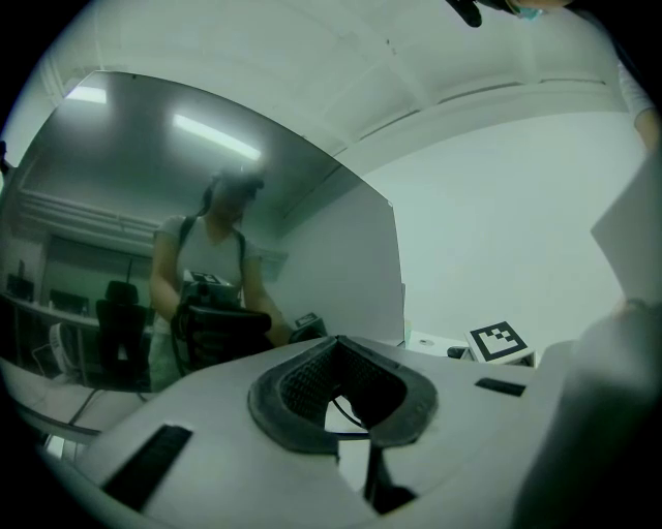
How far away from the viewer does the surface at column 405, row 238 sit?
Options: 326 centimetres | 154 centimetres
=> 154 centimetres
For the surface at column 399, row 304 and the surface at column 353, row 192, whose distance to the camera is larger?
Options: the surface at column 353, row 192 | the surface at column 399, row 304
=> the surface at column 399, row 304
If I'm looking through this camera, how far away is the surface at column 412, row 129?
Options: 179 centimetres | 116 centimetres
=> 179 centimetres
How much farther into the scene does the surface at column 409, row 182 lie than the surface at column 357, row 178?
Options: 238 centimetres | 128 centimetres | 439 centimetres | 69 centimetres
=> 128 centimetres
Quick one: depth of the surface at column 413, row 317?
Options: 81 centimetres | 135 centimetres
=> 135 centimetres
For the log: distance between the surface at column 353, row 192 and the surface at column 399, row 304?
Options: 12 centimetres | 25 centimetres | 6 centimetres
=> 25 centimetres
